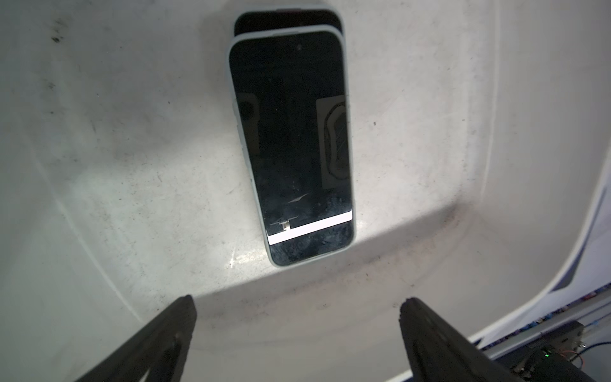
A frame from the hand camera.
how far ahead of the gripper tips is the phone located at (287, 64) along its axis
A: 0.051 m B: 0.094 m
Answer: B
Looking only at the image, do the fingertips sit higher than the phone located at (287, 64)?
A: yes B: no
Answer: B
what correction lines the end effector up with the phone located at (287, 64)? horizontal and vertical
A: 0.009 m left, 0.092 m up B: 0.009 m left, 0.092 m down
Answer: A
